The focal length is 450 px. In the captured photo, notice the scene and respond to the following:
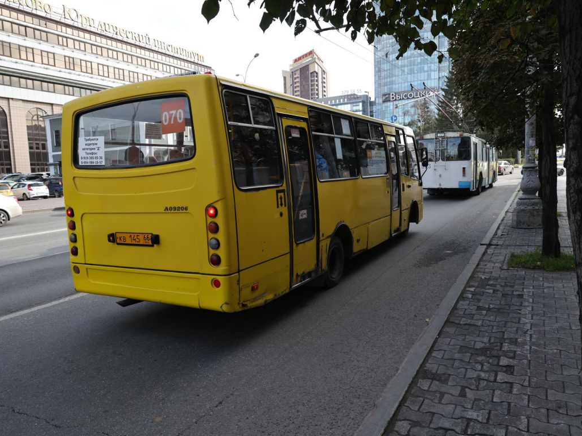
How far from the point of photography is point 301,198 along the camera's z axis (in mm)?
5852

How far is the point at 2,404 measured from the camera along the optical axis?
3.64 metres

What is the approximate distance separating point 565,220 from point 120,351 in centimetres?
1187

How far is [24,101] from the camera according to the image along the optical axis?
189ft

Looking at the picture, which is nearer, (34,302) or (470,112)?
(34,302)

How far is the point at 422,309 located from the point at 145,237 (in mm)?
3494

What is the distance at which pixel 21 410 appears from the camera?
11.6ft

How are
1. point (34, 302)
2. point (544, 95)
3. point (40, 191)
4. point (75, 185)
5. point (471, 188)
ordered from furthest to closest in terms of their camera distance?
point (40, 191), point (471, 188), point (544, 95), point (34, 302), point (75, 185)

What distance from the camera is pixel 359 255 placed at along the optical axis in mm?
9474

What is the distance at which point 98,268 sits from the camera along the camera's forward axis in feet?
17.2

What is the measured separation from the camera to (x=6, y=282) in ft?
25.0

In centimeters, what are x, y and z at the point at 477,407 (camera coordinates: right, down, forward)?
(136, 139, 336)

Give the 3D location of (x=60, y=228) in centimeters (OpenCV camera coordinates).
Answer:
(-766, 34, 1489)

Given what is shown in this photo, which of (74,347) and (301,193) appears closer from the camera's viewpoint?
(74,347)

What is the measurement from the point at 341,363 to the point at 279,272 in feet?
4.54

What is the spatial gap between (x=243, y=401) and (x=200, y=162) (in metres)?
2.25

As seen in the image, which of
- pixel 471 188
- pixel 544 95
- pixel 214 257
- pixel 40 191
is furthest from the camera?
pixel 40 191

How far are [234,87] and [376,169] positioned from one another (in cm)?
448

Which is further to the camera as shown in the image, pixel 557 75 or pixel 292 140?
pixel 557 75

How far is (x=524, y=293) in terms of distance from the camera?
6.12 m

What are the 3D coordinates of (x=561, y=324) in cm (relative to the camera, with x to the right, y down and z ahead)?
(286, 113, 488)

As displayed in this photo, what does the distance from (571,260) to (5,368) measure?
7906mm

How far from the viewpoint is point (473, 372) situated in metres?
3.90
